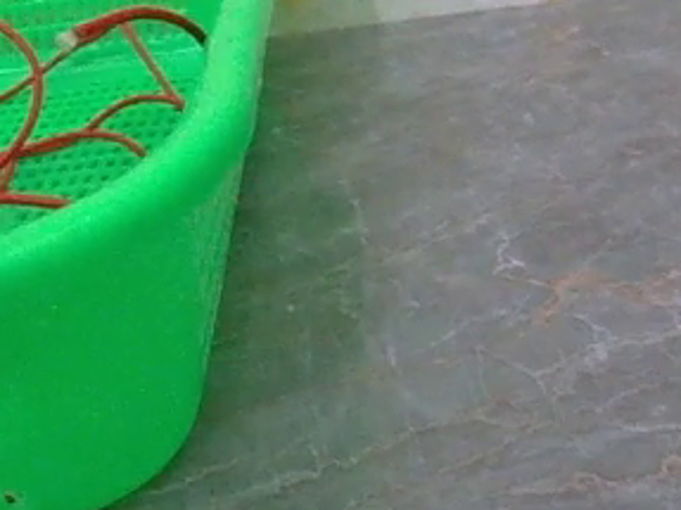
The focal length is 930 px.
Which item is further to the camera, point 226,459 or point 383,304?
point 383,304

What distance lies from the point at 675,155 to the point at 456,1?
0.660 feet

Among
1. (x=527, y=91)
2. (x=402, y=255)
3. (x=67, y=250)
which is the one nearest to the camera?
(x=67, y=250)

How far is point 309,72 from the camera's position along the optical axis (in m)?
0.466

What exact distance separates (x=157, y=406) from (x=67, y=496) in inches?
1.18

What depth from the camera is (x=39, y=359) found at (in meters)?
0.193

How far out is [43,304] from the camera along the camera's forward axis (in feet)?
0.604

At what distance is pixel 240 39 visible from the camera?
0.741 ft

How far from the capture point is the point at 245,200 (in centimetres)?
36.8

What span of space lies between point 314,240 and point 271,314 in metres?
0.042

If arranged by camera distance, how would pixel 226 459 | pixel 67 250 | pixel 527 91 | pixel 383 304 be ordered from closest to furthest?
1. pixel 67 250
2. pixel 226 459
3. pixel 383 304
4. pixel 527 91

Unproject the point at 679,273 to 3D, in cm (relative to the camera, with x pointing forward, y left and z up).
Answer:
(28.4, -10.8, -0.6)

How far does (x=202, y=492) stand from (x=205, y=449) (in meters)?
0.016

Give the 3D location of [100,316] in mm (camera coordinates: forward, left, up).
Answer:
(194, 48, -13)

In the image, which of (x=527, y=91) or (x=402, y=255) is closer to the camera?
(x=402, y=255)

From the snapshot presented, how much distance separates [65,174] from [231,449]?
7.18 inches

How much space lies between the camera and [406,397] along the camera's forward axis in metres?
0.259

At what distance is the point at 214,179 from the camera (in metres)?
0.187

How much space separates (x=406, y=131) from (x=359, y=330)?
0.135 meters

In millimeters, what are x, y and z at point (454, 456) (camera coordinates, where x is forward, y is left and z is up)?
(237, -30, -52)

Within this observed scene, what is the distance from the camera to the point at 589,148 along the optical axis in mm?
361

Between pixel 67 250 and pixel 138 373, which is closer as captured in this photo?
pixel 67 250

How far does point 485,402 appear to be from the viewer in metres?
0.252
